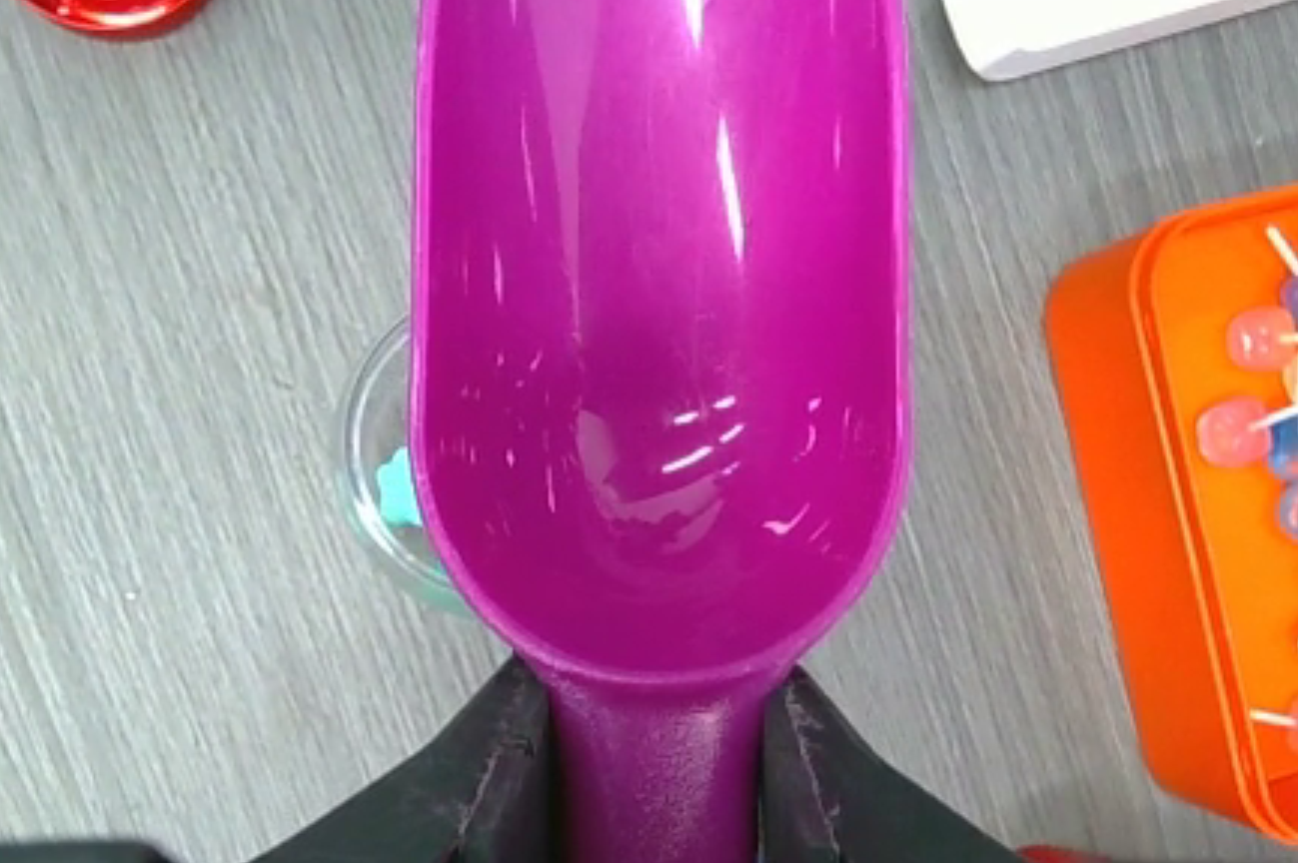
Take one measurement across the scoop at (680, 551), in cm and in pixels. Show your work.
Real size: about 4.9 cm
Edge pixels: (442, 551), (882, 551)
Size in the image = 882 - 442 = 440 px
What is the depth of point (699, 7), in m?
0.152
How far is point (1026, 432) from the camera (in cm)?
37.3
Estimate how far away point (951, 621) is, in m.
0.370
